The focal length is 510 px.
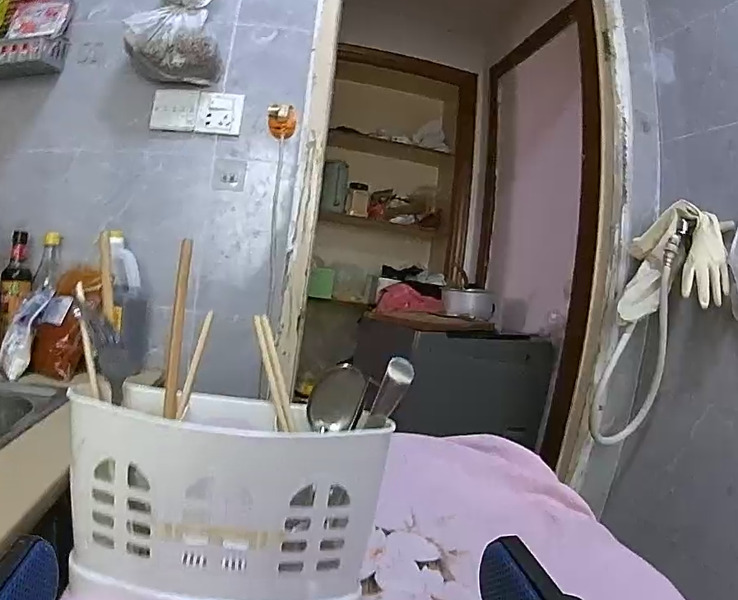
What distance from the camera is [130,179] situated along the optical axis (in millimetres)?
860

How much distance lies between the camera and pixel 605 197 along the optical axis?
1.131 meters

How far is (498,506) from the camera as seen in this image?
497 millimetres

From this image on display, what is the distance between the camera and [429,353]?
1.370m

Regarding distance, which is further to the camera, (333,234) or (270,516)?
(333,234)

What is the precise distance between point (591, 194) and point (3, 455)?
4.217 feet

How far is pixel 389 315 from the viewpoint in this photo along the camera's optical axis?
61.53 inches

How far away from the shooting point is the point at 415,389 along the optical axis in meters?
1.362

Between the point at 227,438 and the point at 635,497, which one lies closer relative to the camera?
the point at 227,438

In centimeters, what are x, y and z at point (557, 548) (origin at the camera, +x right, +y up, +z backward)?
(19.0, -22.1, -41.5)

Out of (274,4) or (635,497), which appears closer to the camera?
(274,4)

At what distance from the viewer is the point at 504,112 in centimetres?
209.6

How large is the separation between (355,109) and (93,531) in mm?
2342

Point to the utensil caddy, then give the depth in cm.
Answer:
[229,499], 23.3 cm

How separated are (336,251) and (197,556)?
2107 mm

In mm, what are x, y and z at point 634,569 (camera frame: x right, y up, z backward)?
(265, -230, -378)

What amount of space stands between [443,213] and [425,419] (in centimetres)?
125.0

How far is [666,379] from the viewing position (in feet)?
3.281
